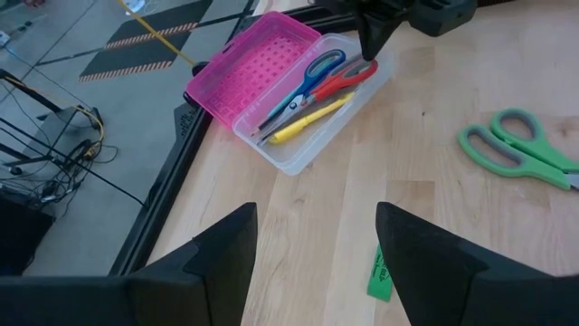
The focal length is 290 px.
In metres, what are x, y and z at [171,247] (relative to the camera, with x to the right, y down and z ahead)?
(-0.161, 0.109, 0.390)

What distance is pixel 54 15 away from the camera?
446.6cm

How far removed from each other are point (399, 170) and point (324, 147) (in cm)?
10.0

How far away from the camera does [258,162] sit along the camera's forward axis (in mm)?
412

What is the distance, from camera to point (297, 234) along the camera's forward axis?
332mm

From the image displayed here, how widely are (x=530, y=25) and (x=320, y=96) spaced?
273 millimetres

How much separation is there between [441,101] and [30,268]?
245.8 cm

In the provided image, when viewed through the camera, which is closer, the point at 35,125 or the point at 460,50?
the point at 460,50

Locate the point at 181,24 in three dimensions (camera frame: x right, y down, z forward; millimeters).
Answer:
(-1110, -1415, 2924)

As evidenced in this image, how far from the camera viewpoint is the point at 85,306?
3.6 centimetres

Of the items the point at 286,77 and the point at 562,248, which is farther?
the point at 286,77

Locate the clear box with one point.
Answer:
(308, 129)

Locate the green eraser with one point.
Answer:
[382, 273]

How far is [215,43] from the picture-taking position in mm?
2451

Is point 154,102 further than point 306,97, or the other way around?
point 154,102

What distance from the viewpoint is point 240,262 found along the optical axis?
83 mm

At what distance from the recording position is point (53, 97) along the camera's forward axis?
3078 millimetres

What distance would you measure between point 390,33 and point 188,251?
0.336m

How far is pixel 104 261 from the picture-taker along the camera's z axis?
1619mm
